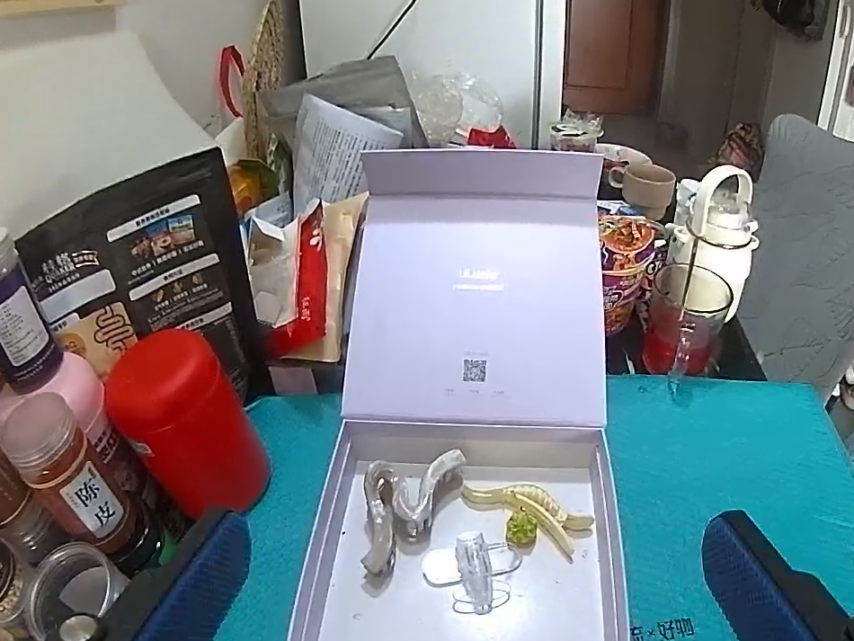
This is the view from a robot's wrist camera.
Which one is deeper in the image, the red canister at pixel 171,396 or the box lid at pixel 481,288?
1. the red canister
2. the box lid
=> 2
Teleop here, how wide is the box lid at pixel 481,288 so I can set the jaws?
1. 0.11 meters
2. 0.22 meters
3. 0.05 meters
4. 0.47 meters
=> 2
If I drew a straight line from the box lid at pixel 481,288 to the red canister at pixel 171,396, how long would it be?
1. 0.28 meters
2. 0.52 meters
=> 1
